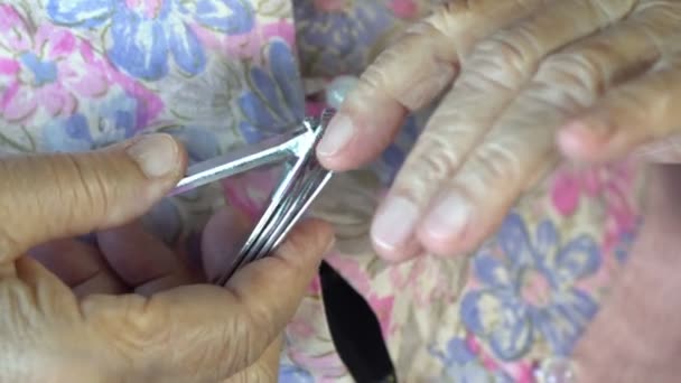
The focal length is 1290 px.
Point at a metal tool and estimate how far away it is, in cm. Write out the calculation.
Location: (285, 192)
Edges: (213, 281), (334, 111)
Apparent size = sqrt((334 - 213)**2 + (281 - 111)**2) = 209 px
Physical size ~ 5.6 cm
Depth = focal length * physical size / apparent size = 1290 * 5.6 / 209 = 34.6 cm
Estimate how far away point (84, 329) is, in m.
0.316
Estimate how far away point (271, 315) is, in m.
0.346
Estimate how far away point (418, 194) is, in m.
0.305
